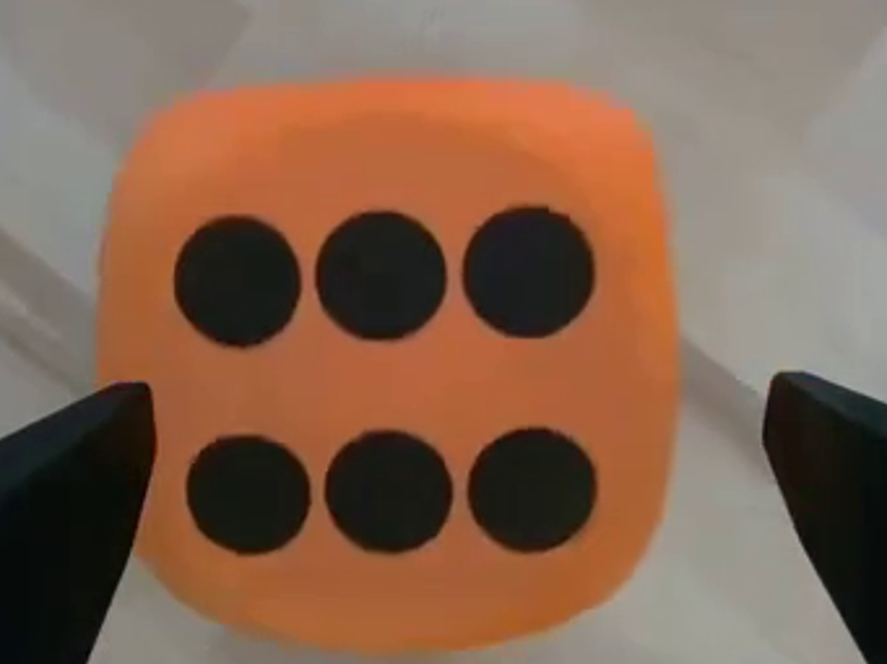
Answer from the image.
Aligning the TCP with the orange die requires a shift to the left.
